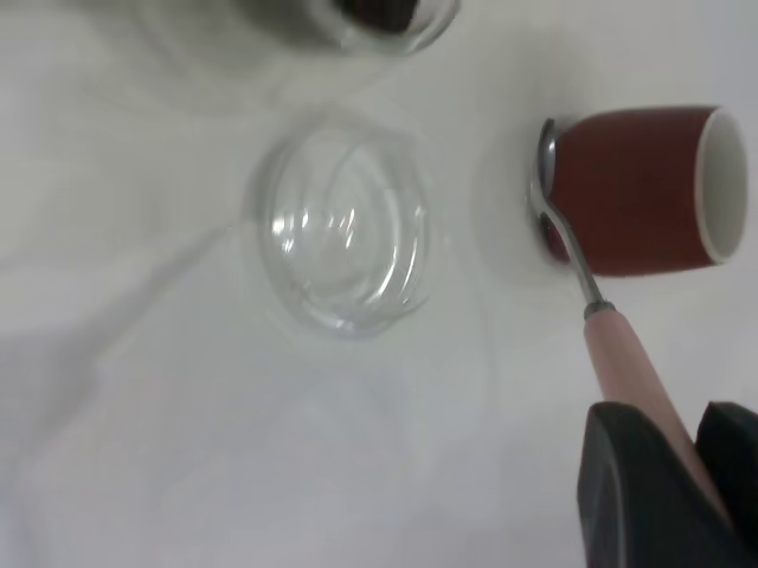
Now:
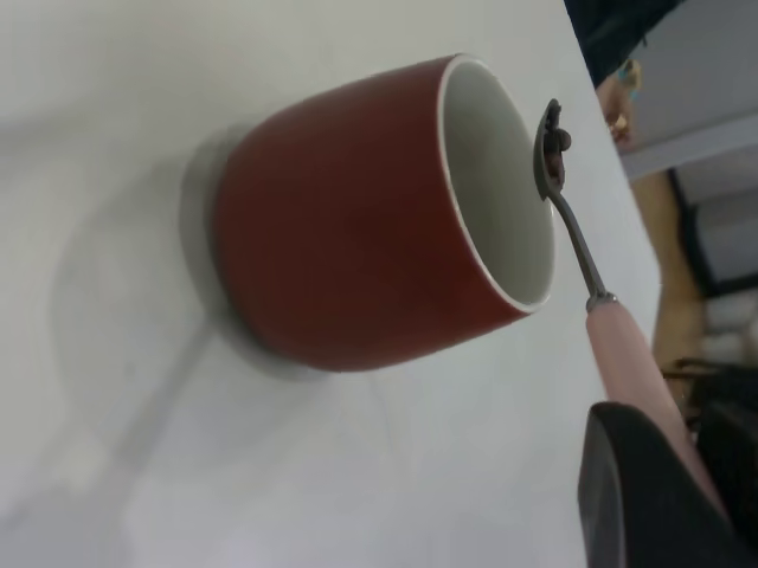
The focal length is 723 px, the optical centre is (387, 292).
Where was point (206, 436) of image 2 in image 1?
[504, 275]
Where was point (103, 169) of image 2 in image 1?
[504, 122]
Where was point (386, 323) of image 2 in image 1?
[625, 246]
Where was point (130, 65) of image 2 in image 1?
[529, 73]
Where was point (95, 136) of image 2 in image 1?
[505, 104]
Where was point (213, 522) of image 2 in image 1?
[495, 319]
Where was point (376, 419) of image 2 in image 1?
[581, 326]
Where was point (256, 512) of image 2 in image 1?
[512, 329]
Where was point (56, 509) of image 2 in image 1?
[445, 267]
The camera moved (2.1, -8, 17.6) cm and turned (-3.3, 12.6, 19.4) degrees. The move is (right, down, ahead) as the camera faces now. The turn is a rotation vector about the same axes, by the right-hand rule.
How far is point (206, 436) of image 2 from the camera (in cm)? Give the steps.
In image 1: (504, 275)
Lens distortion: small
Corrected for the turn = (504, 275) rotated by (3.3, -12.6, -19.4) degrees = (328, 223)
Parallax in y = 223 - 436 = -213 px
Pixels from centre = 223 - 292 = -69 px
Depth = (focal length * move down - pixels from centre * move ahead) / parallax = (723 * (-8) - (-69) * 17.6) / (-213) = (-5784 - (-1214.4)) / (-213) = -4569.6 / (-213) = 21.5 cm
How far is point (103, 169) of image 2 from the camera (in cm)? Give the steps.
In image 1: (504, 122)
Lens distortion: small
Corrected for the turn = (504, 122) rotated by (3.3, -12.6, -19.4) degrees = (277, 76)
Parallax in x = 277 - 103 = 174 px
Pixels from centre = 277 - 387 = -110 px
Depth = (focal length * move right - pixels from centre * move ahead) / parallax = (723 * 2.1 - (-110) * 17.6) / 174 = (1518.3 - (-1936)) / 174 = 3454.3 / 174 = 19.9 cm
